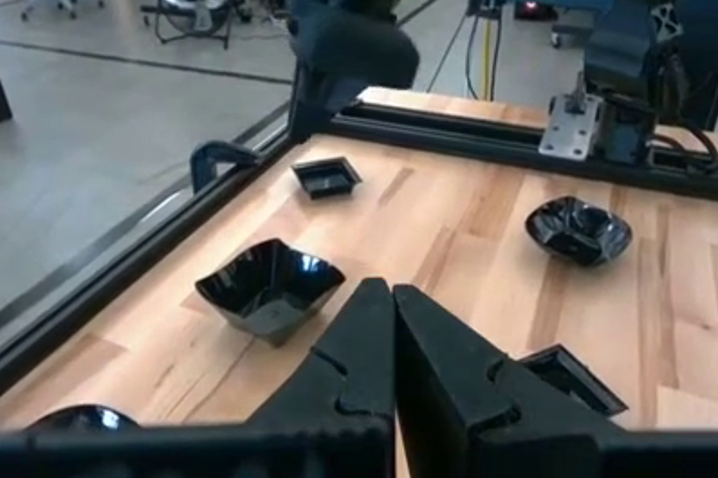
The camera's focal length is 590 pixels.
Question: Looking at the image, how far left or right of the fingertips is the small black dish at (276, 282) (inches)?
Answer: From here, 2.5 inches to the left.

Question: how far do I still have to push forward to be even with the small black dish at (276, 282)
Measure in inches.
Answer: Estimated 12.3 inches.

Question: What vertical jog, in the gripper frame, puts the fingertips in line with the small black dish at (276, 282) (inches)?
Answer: You'd move 6.2 inches down.

